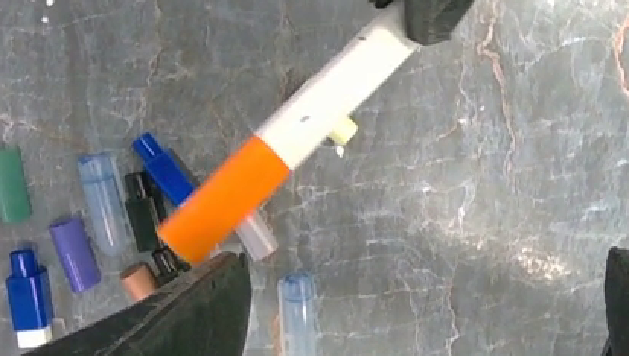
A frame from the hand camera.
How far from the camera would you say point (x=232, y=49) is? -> The depth is 11.6 in.
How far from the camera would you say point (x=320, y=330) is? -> The depth is 12.4 in.
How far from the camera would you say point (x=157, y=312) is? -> The depth is 4.3 in.
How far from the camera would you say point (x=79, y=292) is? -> The depth is 12.3 in.
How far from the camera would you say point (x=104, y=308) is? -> The depth is 12.3 in.
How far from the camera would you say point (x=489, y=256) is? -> The depth is 12.2 in.
